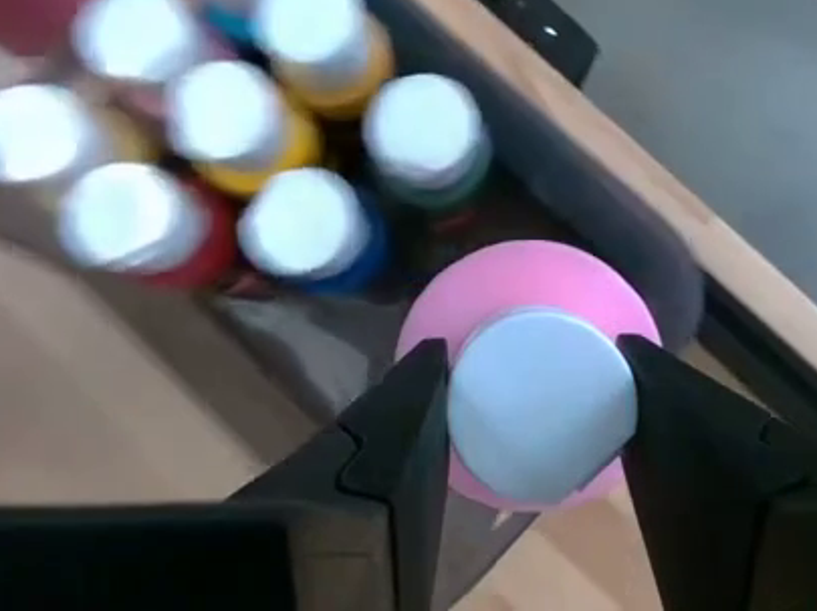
**Question:** Nudging the white cap @ (541, 402) so it sits further from the image's vertical centre line means moving it which way, left or right?
(1) right
(2) left
**Answer:** 1

**Question:** If a printed copy of the photo were rotated by 180 degrees twice, where would the white cap @ (541, 402) be, right or left?
(1) right
(2) left
**Answer:** 1

